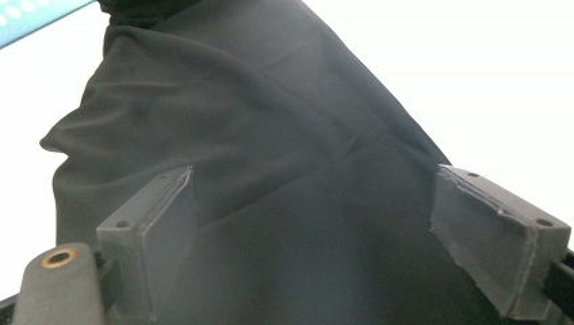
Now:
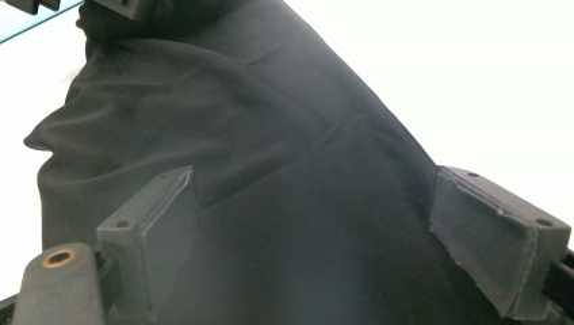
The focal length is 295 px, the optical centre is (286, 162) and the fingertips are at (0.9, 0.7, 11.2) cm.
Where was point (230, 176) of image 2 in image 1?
[242, 184]
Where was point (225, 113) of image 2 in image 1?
[240, 117]
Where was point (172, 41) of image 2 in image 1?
[187, 39]
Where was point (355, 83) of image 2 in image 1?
[377, 89]
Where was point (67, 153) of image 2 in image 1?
[80, 156]
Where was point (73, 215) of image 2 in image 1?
[87, 222]
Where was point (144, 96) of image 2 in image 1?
[157, 98]
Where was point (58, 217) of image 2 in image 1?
[72, 223]
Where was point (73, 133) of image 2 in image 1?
[87, 135]
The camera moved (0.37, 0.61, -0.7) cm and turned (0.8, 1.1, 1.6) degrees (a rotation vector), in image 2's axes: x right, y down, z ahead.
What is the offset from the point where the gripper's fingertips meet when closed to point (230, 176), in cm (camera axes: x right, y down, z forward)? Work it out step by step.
Same point in image 1: (242, 184)
Lens distortion: small
Corrected for the turn = (242, 184) rotated by (-0.8, -1.1, -1.6) degrees = (237, 190)
Disparity in y = 190 − 176 = 14 px
Pixels from centre = 190 − 162 = 28 px
Depth = (focal length × move down − pixels from centre × move ahead) ÷ disparity = (295 × 0.61 − 28 × (-0.7)) ÷ 14 = (179.95 − (-19.6)) ÷ 14 = 199.55 ÷ 14 = 14.3 cm
Right of the camera = (x − centre x) × depth ÷ focal length = (230 − 286) × 14.3 ÷ 295 = -2.7 cm
Down from the camera = (y − centre y) × depth ÷ focal length = (176 − 162) × 14.3 ÷ 295 = 0.7 cm
From the fingertips = (right, down, depth) − fingertips = (-2.7, 0.7, 14.3) − (0.9, 0.7, 11.2) = (-3.6, 0.0, 3.1) cm
Between the fingers? no
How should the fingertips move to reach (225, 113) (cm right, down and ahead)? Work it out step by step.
Same point in image 1: (240, 117)
Lens distortion: small
Corrected for the turn = (240, 117) rotated by (-0.8, -1.1, -1.6) degrees = (233, 122)
Disparity in y = 122 − 113 = 9 px, too small to triangulate
Estimated depth ≈ 18.0 cm
Right of the camera = (x − centre x) × depth ÷ focal length = (225 − 286) × 18.0 ÷ 295 = -3.7 cm
Down from the camera = (y − centre y) × depth ÷ focal length = (113 − 162) × 18.0 ÷ 295 = -3.0 cm
From the fingertips = (right, down, depth) − fingertips = (-3.7, -3.0, 18.0) − (0.9, 0.7, 11.2) = (-4.6, -3.7, 6.8) cm
Between the fingers? no
